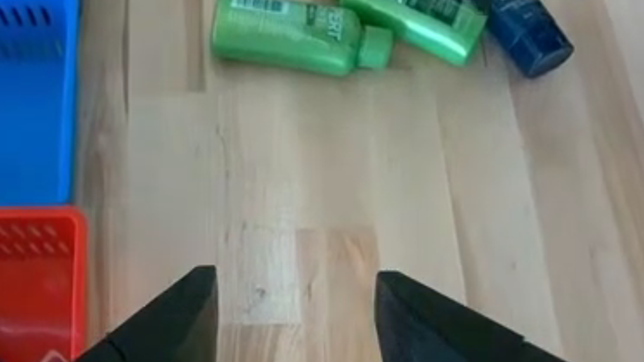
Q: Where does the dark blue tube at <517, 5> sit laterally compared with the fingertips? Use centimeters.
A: The TCP must translate sideways to align with the dark blue tube at <517, 5>, by 14.1 centimetres to the right.
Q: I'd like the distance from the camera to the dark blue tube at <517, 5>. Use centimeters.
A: From where the picture was taken, the dark blue tube at <517, 5> is about 31.5 centimetres away.
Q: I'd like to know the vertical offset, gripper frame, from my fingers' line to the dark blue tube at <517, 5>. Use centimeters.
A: In the wrist view, the vertical jog that puts the tool tip in line with the dark blue tube at <517, 5> is 4.8 centimetres up.
